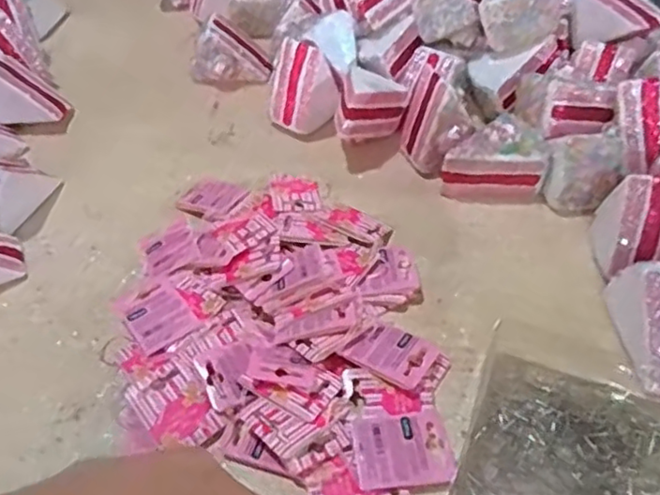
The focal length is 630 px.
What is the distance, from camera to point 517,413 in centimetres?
43.3

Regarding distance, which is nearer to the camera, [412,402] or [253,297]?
[412,402]

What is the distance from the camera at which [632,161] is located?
0.575 metres

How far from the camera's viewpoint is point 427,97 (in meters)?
0.586

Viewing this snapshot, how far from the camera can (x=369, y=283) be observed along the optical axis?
50.3 centimetres

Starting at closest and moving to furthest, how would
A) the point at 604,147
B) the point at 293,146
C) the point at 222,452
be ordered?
the point at 222,452, the point at 604,147, the point at 293,146

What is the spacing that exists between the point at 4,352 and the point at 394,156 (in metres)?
0.396

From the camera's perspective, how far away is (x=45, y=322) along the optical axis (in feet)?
1.624

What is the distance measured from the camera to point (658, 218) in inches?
19.06

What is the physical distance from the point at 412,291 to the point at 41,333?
0.295 meters

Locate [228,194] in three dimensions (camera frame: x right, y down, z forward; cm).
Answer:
(-9.5, -5.0, 57.9)

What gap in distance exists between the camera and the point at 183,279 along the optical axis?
1.667ft

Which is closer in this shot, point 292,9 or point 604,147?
point 604,147

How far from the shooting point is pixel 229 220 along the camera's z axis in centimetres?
54.0

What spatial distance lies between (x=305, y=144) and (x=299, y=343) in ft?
0.869

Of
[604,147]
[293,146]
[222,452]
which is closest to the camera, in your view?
[222,452]

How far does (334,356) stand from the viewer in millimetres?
450

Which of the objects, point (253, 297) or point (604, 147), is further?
point (604, 147)

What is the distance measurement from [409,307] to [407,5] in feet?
1.188

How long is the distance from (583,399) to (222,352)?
253 mm

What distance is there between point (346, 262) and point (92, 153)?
1.053ft

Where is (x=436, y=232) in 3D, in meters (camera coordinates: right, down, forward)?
(0.094, -0.014, 0.562)

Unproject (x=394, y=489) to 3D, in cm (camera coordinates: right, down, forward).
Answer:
(3.9, 15.0, 39.6)
